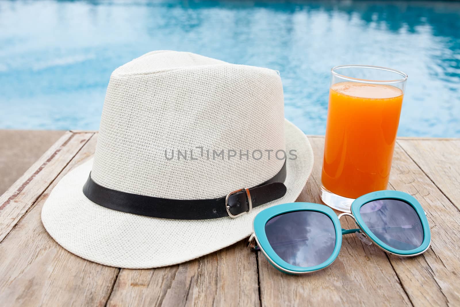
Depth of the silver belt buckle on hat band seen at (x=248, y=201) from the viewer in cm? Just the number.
43.6
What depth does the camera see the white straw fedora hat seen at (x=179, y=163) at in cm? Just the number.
41.1
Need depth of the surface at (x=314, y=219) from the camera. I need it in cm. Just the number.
42.0
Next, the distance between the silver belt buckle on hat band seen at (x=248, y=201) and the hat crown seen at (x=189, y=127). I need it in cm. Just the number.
8.6
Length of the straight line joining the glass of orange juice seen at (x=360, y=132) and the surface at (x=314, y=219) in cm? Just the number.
9.6
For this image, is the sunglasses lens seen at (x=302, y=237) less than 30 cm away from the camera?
no
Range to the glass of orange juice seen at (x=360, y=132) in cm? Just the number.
45.5
